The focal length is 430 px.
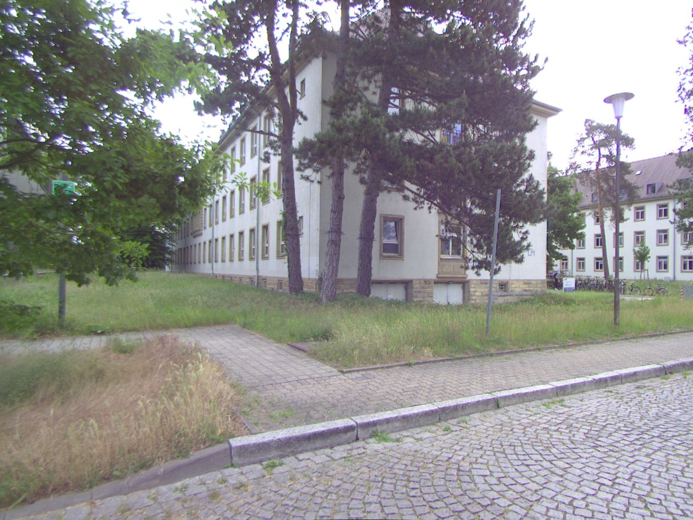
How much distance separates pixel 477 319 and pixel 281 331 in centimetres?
382

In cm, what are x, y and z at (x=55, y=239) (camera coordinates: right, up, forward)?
(-344, 23, 522)

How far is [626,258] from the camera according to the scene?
6090 cm

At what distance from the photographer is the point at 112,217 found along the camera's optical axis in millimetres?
4680

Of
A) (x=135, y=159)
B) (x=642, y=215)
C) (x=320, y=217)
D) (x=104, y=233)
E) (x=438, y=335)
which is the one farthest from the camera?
(x=642, y=215)

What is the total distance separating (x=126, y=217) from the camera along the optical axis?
190 inches

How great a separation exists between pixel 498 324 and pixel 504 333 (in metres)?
0.27

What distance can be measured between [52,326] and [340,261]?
513 inches

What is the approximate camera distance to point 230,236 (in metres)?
35.9

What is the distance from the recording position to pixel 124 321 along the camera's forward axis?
10048 mm

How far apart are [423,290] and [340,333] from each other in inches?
651

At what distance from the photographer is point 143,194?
5.73 m

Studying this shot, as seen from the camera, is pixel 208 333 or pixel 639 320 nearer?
pixel 208 333

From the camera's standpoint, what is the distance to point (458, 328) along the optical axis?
294 inches

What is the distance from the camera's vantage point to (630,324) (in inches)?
391

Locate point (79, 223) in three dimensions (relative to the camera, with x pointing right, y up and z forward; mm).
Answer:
(-3405, 443, 5621)

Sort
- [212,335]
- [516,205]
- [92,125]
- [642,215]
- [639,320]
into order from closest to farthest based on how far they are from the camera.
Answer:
1. [92,125]
2. [212,335]
3. [639,320]
4. [516,205]
5. [642,215]

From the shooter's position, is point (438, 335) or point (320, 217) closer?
point (438, 335)

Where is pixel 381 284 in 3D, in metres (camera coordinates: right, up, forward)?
(1.89, -1.27, 22.49)

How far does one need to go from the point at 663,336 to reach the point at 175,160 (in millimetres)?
10208

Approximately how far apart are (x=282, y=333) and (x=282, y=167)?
31.1 ft

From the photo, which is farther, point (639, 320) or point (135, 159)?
point (639, 320)

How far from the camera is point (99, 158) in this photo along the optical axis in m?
4.51
